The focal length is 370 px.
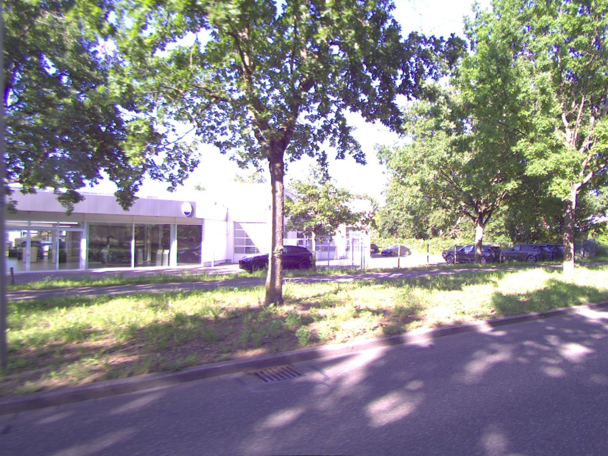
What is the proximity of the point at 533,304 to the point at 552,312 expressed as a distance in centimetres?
39

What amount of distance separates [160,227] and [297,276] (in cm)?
2091

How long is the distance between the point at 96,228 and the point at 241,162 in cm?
4058

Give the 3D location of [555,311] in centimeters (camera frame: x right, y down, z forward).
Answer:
(542, 173, 792)

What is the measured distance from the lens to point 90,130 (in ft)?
37.3

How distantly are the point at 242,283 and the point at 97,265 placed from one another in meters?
18.2

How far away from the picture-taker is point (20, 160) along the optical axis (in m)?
13.5

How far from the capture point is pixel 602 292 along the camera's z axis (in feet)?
31.5

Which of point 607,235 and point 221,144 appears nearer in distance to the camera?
point 221,144

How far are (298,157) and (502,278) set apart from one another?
8.33 meters

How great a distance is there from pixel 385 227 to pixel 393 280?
50576 millimetres

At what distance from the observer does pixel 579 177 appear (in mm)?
13296

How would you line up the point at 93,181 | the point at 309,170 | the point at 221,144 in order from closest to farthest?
1. the point at 221,144
2. the point at 93,181
3. the point at 309,170

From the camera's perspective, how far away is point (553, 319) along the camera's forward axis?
7202 millimetres

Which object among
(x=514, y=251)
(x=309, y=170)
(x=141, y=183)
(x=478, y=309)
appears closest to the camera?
(x=478, y=309)

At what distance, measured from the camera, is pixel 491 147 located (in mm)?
15188

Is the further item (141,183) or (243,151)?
(243,151)

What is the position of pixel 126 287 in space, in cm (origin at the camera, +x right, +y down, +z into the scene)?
(-469, 152, 999)

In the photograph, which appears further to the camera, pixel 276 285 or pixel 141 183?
pixel 141 183

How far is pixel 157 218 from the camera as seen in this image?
26.2m

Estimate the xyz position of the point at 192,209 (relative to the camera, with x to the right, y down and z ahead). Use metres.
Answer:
(-7.86, -1.25, 26.46)

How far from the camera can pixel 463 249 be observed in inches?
1263

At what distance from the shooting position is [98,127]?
10.9 m
